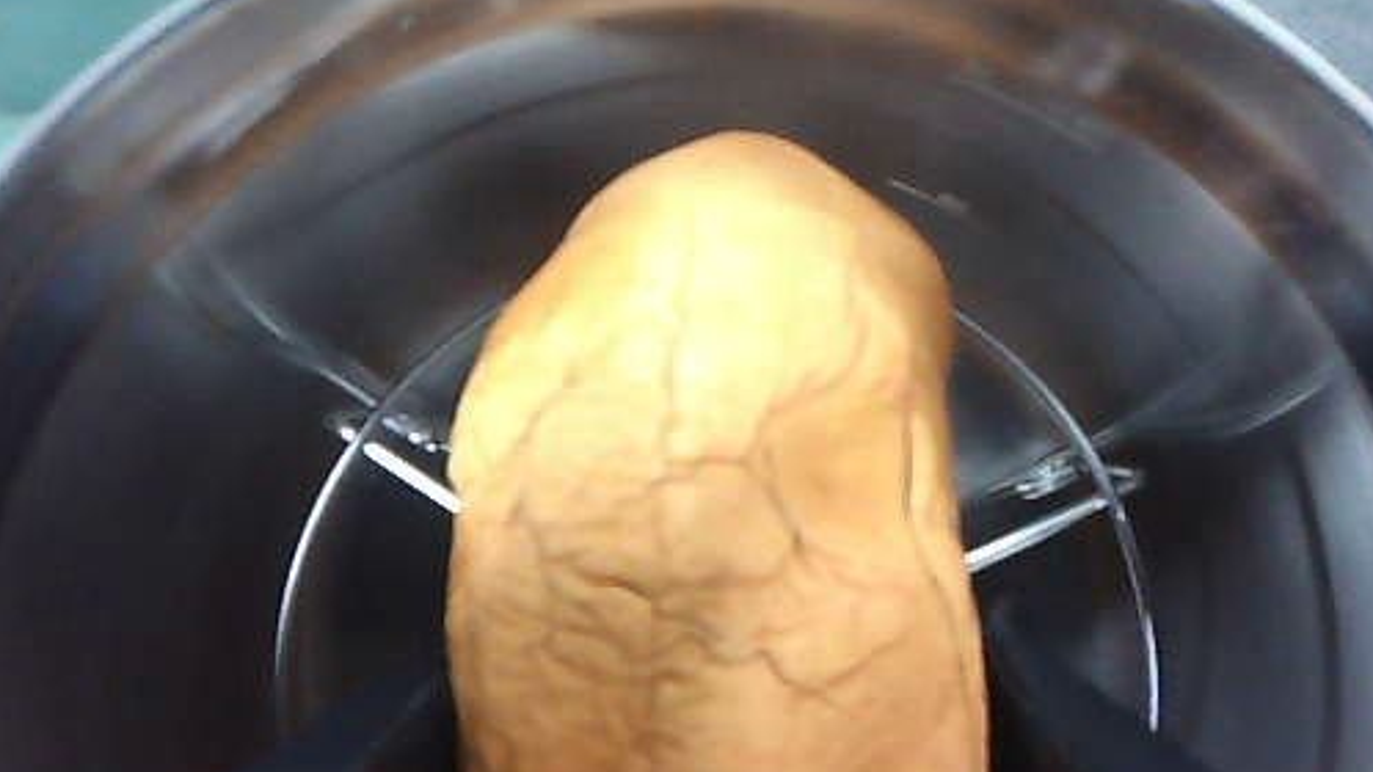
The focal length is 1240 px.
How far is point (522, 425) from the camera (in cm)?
10.6
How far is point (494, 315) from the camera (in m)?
0.142
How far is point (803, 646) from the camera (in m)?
0.102
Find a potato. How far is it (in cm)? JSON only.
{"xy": [709, 585], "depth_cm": 10.1}
